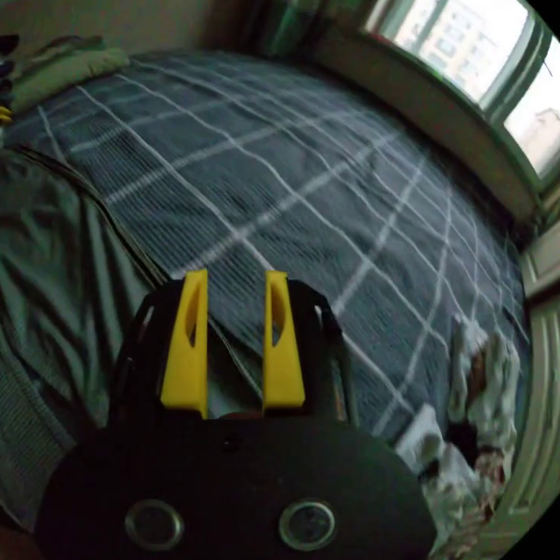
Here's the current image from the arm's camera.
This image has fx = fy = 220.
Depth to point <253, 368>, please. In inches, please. 7.2 in
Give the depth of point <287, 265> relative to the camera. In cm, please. 23.7 cm
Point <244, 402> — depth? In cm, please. 17.2 cm
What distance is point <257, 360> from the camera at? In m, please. 0.188 m
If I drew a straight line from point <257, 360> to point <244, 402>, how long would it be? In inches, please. 1.6 in
